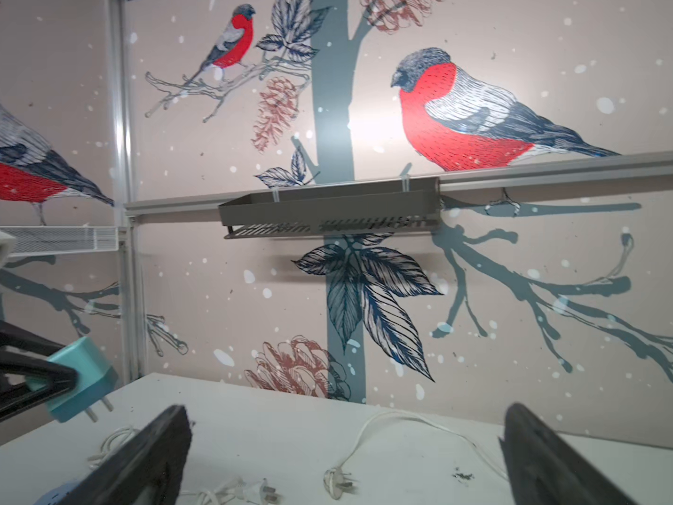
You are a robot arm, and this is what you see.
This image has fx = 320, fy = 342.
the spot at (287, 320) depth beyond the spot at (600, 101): 25 cm
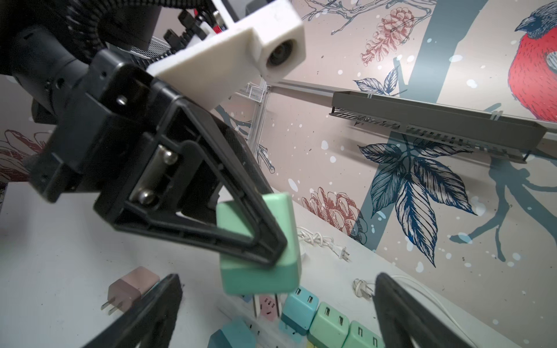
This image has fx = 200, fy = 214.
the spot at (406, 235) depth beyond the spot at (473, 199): 9 cm
